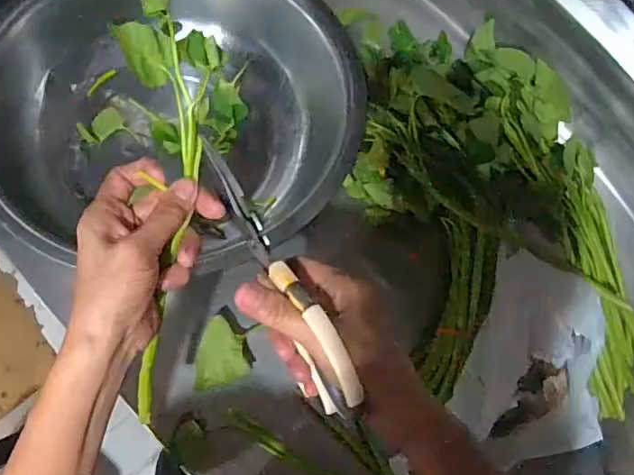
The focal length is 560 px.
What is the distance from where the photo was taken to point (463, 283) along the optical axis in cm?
55.7

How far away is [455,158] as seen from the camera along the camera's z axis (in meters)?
0.582

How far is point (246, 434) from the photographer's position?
51.0 centimetres

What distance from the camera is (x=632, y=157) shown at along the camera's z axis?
0.645m

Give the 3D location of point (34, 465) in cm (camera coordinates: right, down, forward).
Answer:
(-16.6, 13.6, 27.9)

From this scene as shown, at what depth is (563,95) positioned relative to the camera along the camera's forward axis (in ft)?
2.184

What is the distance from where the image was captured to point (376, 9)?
73.7 cm

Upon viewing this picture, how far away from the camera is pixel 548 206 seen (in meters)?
0.596

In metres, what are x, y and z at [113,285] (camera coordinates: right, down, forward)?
(-0.115, 0.026, 0.297)

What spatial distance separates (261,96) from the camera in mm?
649

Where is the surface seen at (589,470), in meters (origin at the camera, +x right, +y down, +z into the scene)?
(0.523, 0.394, 0.865)

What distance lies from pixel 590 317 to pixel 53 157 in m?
0.601

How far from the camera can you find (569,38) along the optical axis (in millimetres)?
609
